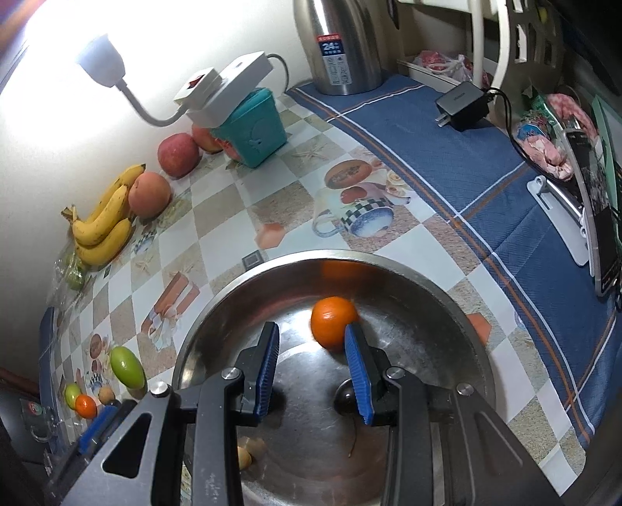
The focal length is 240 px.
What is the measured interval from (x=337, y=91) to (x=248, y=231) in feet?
0.97

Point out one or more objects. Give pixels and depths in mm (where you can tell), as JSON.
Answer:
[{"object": "small tan fruit", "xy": [246, 456], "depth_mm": 138}, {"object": "steel kettle", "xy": [336, 43]}, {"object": "charger", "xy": [463, 105], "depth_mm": 197}, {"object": "steel bowl", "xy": [436, 291], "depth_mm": 136}, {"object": "teal box", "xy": [253, 129], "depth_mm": 243}]

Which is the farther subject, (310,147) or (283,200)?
(310,147)

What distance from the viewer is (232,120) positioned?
21.5cm

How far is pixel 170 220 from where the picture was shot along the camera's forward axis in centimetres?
29.4

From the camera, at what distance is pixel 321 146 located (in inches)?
10.66

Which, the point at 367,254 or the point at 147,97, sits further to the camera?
the point at 147,97

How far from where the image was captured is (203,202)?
0.29m

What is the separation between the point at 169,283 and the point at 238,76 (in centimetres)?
24.7

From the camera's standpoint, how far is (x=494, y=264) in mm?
159

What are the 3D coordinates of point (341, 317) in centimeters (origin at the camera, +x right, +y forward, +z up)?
(2.0, 14.8, -3.1)

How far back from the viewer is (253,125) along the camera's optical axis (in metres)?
0.24

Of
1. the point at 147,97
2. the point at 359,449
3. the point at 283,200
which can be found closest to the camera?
the point at 359,449

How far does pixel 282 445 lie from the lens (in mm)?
148

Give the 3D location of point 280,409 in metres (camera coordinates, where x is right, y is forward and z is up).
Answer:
(-0.023, 0.161, -0.110)

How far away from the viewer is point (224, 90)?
186 mm

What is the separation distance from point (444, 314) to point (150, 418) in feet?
0.53

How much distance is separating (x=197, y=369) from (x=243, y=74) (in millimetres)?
297
